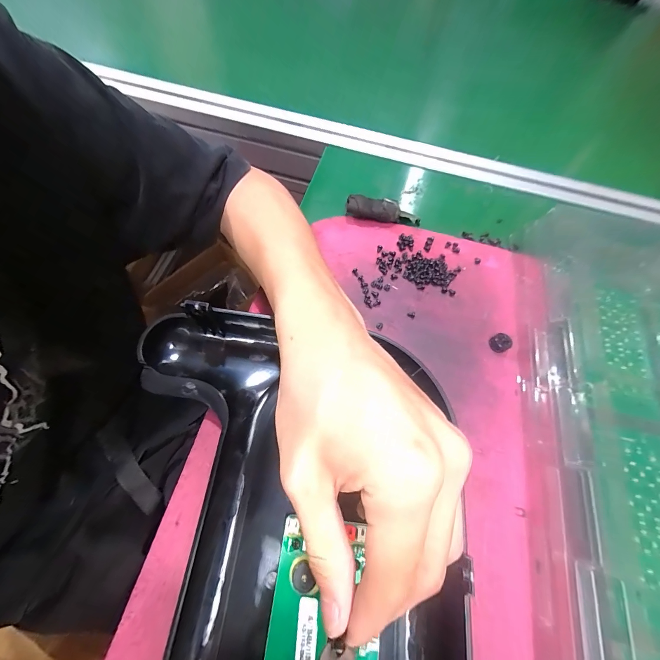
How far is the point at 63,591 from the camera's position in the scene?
301 mm

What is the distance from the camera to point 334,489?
120 mm

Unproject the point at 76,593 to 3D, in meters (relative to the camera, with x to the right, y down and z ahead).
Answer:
(-0.255, 0.265, 0.303)

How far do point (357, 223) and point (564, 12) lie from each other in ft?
1.80

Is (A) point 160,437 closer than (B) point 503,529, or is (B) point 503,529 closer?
(B) point 503,529

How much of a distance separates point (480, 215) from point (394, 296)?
14.4 cm

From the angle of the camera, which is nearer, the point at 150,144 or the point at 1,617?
the point at 150,144

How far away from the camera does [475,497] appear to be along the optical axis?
0.20 m

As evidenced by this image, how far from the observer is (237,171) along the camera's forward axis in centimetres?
26.2

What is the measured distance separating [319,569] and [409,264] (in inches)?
9.07

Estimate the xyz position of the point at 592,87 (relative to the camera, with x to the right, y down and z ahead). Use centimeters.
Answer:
(60.3, -55.6, 69.2)

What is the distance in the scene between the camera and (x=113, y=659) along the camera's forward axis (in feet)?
0.52

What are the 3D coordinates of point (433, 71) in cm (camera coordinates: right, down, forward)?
(17.1, -42.7, 49.8)

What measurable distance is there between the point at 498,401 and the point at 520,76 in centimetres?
69.8

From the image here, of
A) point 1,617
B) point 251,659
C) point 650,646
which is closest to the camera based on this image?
point 650,646

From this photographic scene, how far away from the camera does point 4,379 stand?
0.655ft

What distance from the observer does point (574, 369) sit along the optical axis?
0.681 feet

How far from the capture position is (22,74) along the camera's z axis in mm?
160

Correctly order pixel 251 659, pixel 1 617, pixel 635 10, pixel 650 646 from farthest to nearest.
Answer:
pixel 635 10, pixel 1 617, pixel 251 659, pixel 650 646

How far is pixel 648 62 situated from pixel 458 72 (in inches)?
18.80

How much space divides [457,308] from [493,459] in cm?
12.1

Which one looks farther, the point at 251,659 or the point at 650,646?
the point at 251,659

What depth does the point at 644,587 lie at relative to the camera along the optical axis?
0.17m
